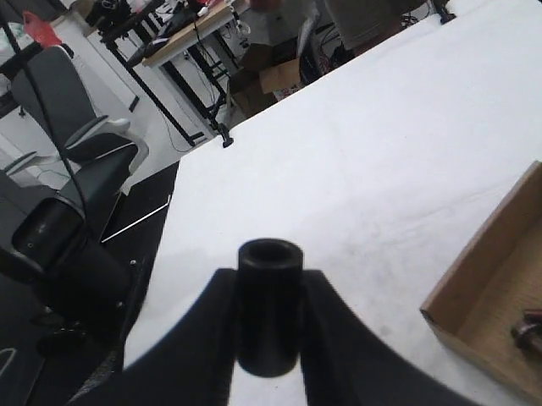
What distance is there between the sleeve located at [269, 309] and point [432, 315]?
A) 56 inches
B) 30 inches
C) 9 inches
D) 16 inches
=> C
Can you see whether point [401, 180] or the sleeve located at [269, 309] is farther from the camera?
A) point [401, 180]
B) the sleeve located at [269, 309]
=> A
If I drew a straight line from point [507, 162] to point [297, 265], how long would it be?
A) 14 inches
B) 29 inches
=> A
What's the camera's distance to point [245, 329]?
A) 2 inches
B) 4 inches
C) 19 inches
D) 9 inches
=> B
